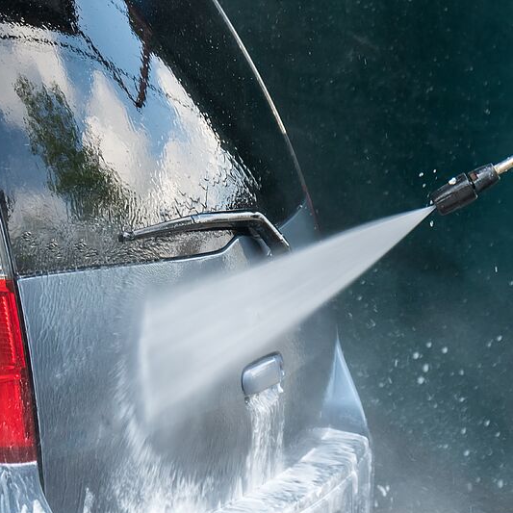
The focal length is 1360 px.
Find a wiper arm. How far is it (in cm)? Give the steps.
Position in the image: (213, 224)
Edges: (124, 230), (282, 234)
Size in pixels = √((282 − 124)² + (234 − 230)²) = 158 px
True size ≈ 30.2 cm
Depth = focal length × true size / size in pixels = 1360 × 30.2 / 158 = 259.9 cm
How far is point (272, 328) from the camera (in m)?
2.716
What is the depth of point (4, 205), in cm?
220.3
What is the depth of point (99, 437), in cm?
232.1
